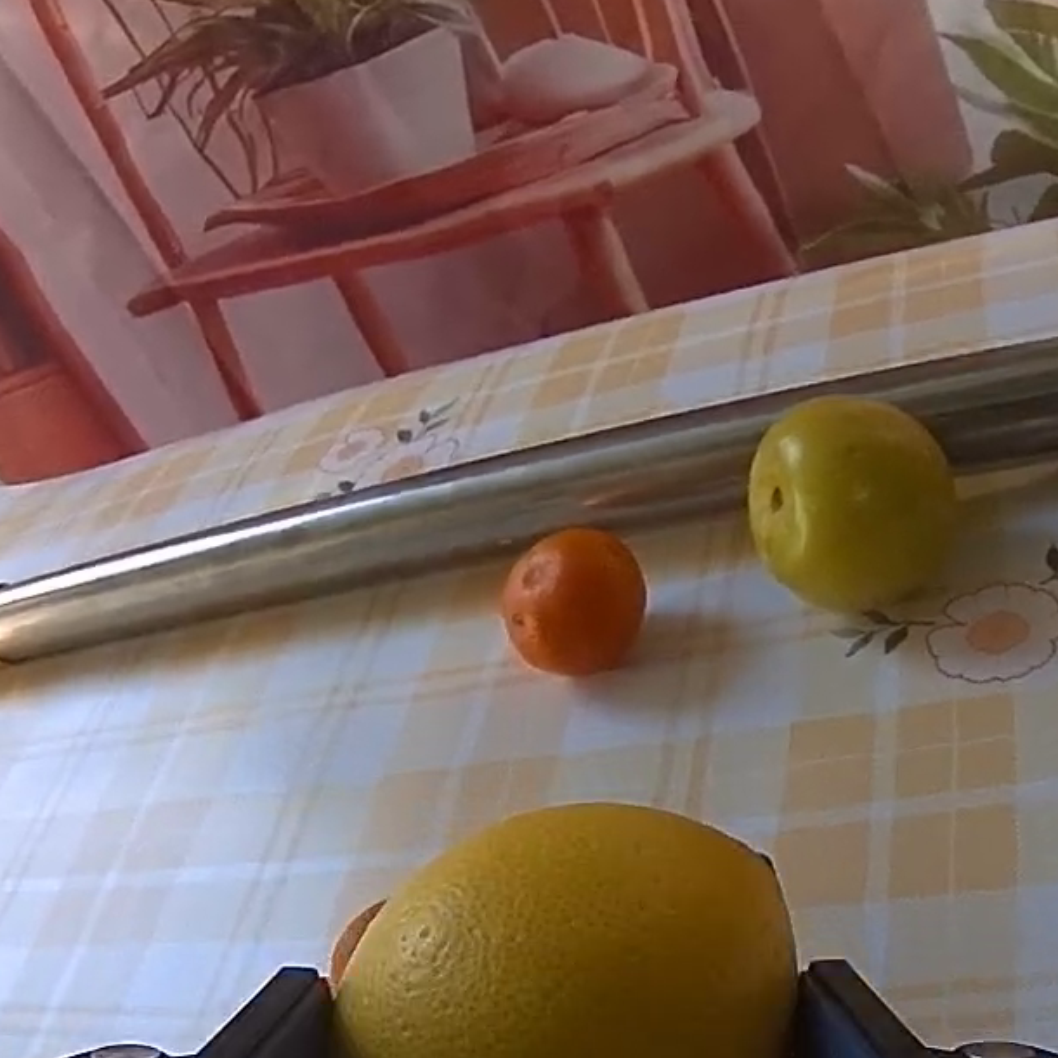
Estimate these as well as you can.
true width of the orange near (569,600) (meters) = 0.034
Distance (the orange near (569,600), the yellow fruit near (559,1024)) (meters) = 0.189
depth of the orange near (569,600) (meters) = 0.302
